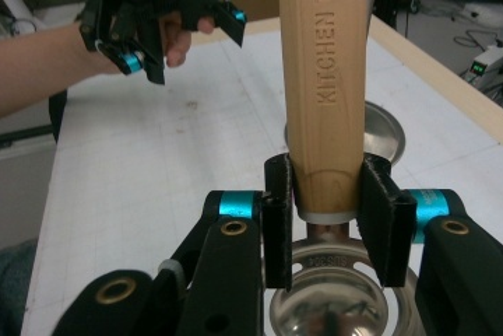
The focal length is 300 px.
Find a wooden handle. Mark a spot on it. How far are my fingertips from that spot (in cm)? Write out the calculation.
Where the fingertips would meet: pixel (316, 191), depth ~ 11.2 cm
Wooden handle: pixel (323, 24), depth ~ 8.5 cm
Forward = object depth - fingertip depth = 8.5 - 11.2 = -2.7 cm
Right of the fingertips ~ 0.0 cm
Down from the fingertips ~ -4.9 cm
Distance = sqrt(forward**2 + right**2 + down**2) = sqrt((-2.7)**2 + 0.0**2 + (-4.9)**2) = 5.6 cm
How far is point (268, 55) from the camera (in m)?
0.513
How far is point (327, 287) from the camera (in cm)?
9.3
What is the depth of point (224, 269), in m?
0.055
